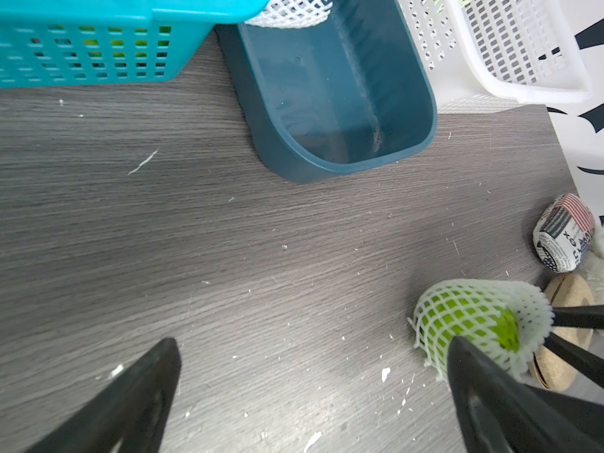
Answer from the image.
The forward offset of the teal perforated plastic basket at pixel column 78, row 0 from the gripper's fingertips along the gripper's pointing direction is two inches.
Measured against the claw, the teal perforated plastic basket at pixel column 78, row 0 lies left.
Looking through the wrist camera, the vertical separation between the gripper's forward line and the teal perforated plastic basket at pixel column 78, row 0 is four inches up.
